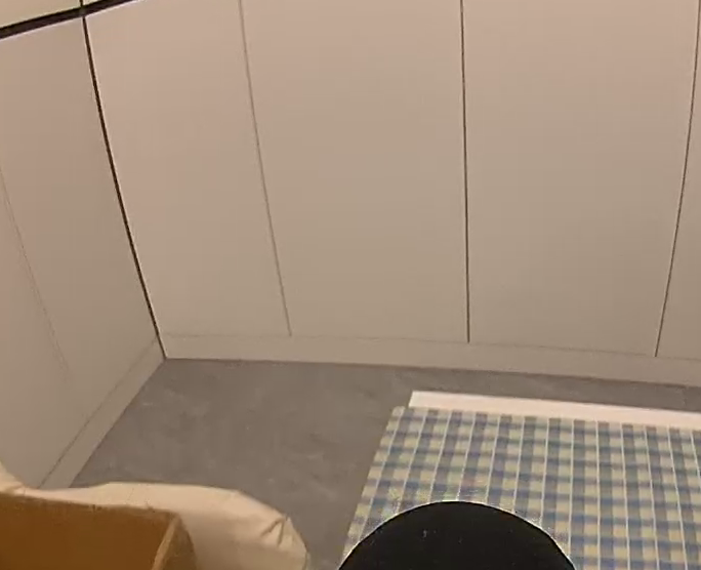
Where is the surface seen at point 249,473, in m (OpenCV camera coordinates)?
(-0.232, 0.409, 1.352)

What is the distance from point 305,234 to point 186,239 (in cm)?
33.7

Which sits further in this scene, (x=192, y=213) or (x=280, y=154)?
(x=192, y=213)

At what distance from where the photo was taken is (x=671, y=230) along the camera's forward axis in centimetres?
127.6

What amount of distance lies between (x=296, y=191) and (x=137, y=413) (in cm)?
72.3

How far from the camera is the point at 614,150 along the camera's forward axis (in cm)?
124.0

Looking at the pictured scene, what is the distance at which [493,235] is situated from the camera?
140.9cm

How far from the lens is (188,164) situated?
1528 mm

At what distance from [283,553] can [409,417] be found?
253 millimetres

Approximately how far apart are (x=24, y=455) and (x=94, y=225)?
59.3 centimetres

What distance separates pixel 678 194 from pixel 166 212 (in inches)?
48.53

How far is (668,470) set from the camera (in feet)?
1.99

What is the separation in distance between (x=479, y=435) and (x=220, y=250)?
1.08 meters

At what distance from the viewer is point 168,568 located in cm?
37.9

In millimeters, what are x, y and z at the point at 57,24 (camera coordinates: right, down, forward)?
(-712, -668, 1327)

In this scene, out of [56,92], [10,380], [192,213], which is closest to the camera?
[10,380]

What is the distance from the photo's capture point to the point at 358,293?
157.3cm

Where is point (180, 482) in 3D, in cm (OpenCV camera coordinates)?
(-39.6, 42.9, 135.4)

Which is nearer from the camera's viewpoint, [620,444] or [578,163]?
[620,444]

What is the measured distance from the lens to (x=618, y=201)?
128.6 cm

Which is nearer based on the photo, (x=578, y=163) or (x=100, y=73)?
(x=578, y=163)

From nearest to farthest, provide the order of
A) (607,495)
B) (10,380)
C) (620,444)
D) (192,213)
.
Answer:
(607,495)
(620,444)
(10,380)
(192,213)

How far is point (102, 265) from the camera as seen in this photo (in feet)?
5.15
